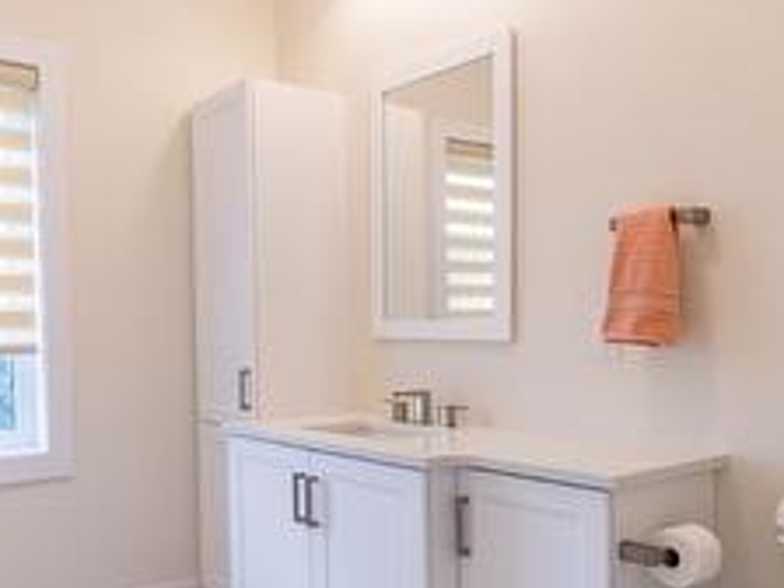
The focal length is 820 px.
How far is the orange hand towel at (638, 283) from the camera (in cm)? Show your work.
Edge pixels: (644, 207), (644, 346)
Real size ≈ 33.6 cm
Size in the image = 346 − 207 = 139 px
Distance = focal length × real size / size in the image = 820 × 33.6 / 139 = 198.2 cm
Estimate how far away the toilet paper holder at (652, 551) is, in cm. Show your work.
Edge pixels: (617, 548), (680, 562)
Real size ≈ 13.8 cm
Size in the image = √((680 − 617)² + (562 − 548)²) = 65 px
Distance = focal length × real size / size in the image = 820 × 13.8 / 65 = 174.1 cm
